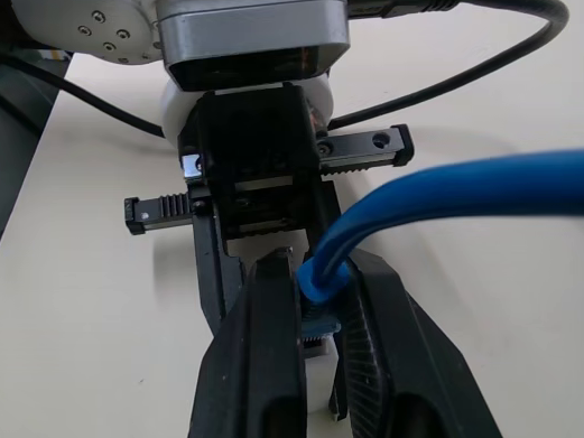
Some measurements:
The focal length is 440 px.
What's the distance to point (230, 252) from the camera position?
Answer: Its depth is about 18.2 cm.
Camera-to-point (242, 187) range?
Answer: 12.9 cm from the camera.
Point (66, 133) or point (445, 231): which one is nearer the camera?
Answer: It looks like point (445, 231) is nearer.
